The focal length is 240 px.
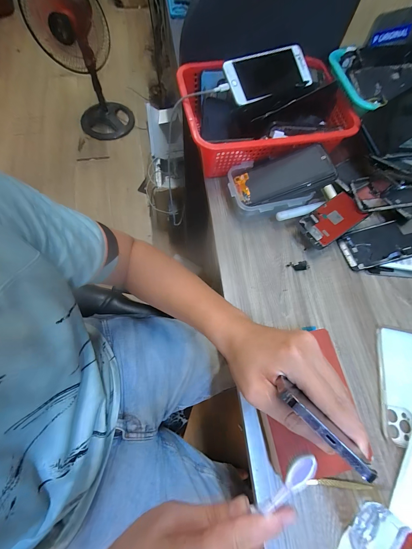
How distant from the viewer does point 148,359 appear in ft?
1.520

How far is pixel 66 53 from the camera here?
1.132m

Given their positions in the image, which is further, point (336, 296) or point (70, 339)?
point (336, 296)

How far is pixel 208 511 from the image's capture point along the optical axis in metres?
0.209

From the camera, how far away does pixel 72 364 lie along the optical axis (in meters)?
0.288

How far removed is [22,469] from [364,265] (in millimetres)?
536

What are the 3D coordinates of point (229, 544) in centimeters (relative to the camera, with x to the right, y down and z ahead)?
(1.8, 20.7, 18.4)

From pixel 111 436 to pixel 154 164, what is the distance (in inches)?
37.16

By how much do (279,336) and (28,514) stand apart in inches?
12.79

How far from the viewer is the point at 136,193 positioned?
133.4 centimetres

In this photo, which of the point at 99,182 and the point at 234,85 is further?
the point at 99,182

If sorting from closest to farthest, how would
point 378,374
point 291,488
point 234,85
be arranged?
point 291,488, point 378,374, point 234,85

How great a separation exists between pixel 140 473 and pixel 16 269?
1.317ft

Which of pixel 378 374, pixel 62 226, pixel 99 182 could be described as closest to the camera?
pixel 62 226

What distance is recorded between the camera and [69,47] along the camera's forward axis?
43.78 inches

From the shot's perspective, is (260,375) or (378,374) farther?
(378,374)

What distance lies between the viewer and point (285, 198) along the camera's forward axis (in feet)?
1.307

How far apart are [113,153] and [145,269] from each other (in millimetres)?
1363

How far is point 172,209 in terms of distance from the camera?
0.980 metres

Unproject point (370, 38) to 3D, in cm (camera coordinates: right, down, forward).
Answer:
(30.5, -44.0, 44.7)

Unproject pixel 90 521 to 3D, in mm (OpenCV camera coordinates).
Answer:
(-176, 375, 365)

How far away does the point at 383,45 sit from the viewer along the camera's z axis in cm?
46.4

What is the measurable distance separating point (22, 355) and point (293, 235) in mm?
418
